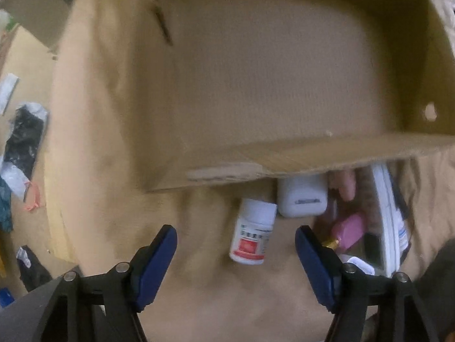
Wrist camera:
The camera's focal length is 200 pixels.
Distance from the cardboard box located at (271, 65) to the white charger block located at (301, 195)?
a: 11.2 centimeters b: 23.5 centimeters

a

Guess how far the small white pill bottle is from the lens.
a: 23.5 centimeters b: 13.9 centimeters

b

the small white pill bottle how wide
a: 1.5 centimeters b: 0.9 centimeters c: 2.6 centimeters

c

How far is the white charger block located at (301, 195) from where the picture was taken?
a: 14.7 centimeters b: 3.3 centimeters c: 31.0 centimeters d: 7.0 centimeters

a

